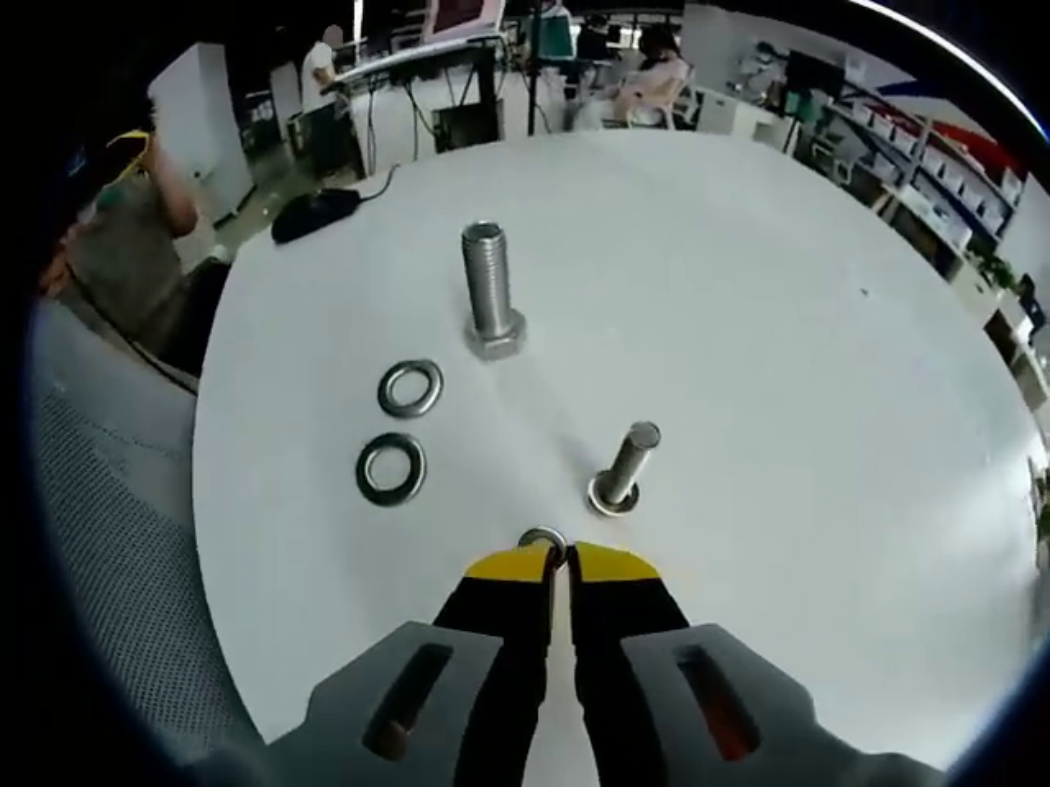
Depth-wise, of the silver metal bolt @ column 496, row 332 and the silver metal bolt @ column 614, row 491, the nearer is the silver metal bolt @ column 614, row 491.
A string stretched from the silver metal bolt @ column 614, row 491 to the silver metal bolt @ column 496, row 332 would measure 0.097 meters.
